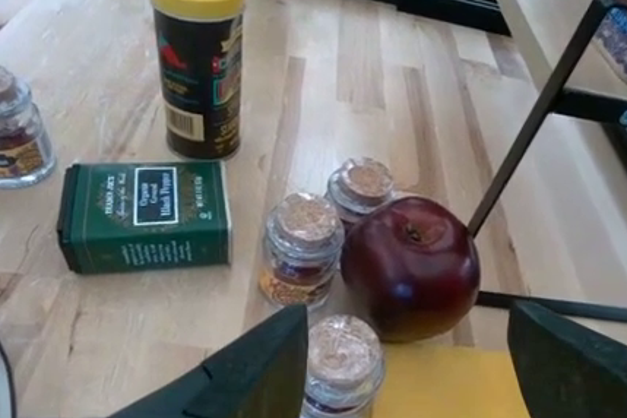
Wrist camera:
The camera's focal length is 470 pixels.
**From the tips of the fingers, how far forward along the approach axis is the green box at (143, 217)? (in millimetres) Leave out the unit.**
134

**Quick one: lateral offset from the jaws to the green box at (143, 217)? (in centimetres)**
left 12.3

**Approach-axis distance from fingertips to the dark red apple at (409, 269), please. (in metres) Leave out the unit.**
0.099

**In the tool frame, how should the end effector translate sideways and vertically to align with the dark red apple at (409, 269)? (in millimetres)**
right 10; down 28

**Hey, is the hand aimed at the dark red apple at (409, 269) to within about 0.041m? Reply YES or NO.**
YES

